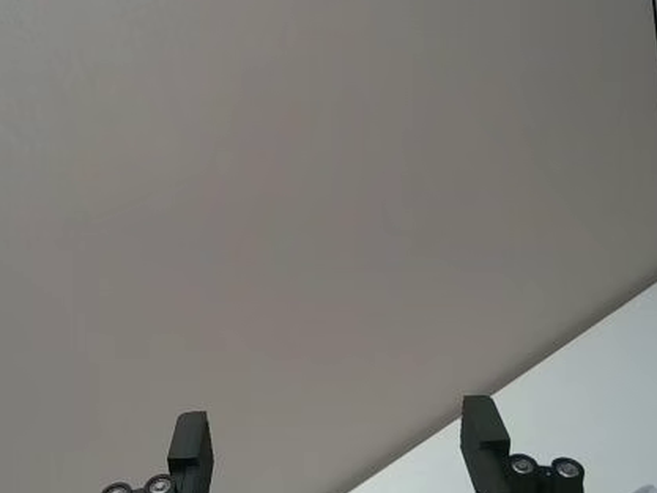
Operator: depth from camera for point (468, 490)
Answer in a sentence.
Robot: The range from the camera to point (468, 490) is 391 mm.
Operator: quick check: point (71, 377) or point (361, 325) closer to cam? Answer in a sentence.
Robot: Of point (361, 325) and point (71, 377), the one nearer the lens is point (71, 377).
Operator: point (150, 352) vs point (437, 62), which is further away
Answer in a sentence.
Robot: When point (150, 352) and point (437, 62) are compared by camera distance, the farther is point (437, 62).
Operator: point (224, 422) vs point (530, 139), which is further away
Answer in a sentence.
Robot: For point (224, 422) versus point (530, 139), the deeper object is point (530, 139).
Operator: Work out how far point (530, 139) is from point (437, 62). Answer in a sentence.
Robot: The Euclidean distance from point (530, 139) to point (437, 62) measures 102 mm.
